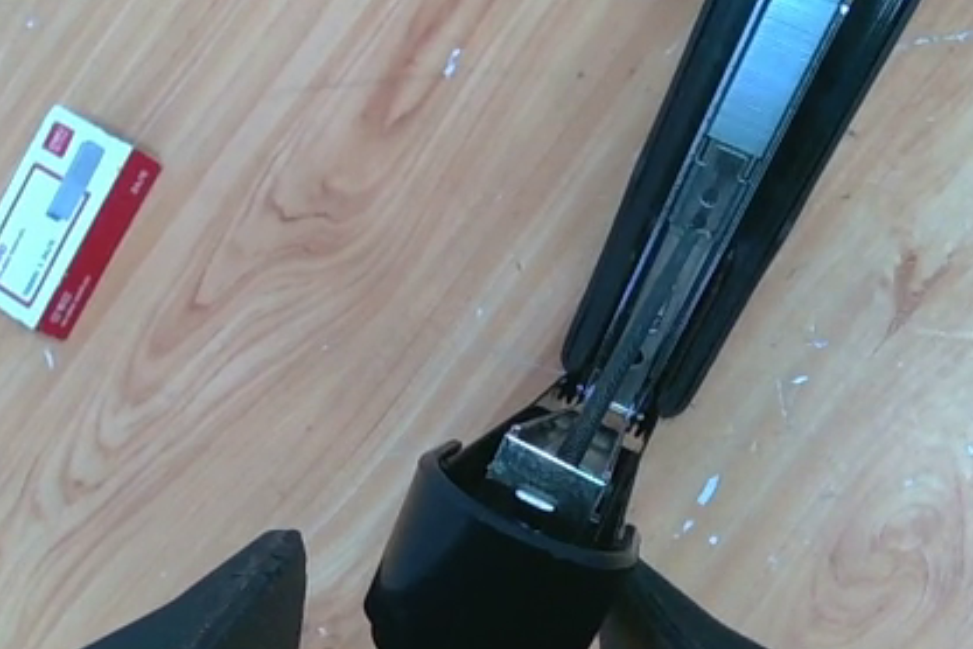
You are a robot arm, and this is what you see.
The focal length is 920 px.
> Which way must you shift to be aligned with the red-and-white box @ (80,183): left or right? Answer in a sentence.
To line up with the red-and-white box @ (80,183), the gripper must shift left.
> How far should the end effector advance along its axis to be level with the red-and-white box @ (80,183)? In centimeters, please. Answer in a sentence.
In the pointing direction, the distance still to close between the jaws and the red-and-white box @ (80,183) is 17.1 cm.
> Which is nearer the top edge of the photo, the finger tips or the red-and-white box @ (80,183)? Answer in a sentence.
The red-and-white box @ (80,183) is closer to the top edge than the finger tips.
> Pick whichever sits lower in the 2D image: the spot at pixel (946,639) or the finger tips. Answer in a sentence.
In the 2D image, the spot at pixel (946,639) appears lower than the finger tips.
